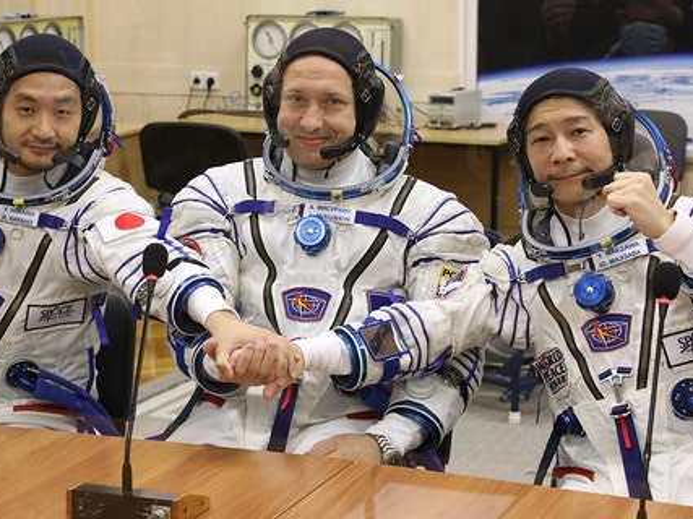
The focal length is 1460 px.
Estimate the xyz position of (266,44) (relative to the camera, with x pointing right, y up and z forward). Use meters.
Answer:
(-0.37, 1.00, 6.81)

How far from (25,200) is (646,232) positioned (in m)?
1.15

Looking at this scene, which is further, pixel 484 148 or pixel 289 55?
pixel 484 148

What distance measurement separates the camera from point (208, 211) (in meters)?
2.77

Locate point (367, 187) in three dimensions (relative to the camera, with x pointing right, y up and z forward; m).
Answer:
(0.04, 0.13, 2.73)

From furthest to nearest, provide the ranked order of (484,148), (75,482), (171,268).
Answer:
(484,148), (171,268), (75,482)

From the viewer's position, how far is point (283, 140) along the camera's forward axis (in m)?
2.78

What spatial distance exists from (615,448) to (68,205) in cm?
109

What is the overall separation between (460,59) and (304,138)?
13.2ft

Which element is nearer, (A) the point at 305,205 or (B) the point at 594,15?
(A) the point at 305,205

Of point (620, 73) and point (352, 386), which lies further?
point (620, 73)

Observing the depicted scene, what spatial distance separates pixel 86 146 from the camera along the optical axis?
2752 millimetres

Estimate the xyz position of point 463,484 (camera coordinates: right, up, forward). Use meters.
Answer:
(0.16, -0.32, 2.06)

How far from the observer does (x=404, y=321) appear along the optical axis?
2510 millimetres

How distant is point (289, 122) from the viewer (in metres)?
2.78

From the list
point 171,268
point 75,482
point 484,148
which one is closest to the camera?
point 75,482

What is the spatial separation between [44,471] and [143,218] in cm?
66

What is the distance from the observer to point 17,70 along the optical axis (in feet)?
8.88

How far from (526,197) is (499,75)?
414 centimetres

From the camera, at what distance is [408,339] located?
2500 mm

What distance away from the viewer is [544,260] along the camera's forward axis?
2506 millimetres

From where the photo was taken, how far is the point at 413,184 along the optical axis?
9.12 feet

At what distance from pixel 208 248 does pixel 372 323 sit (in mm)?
386
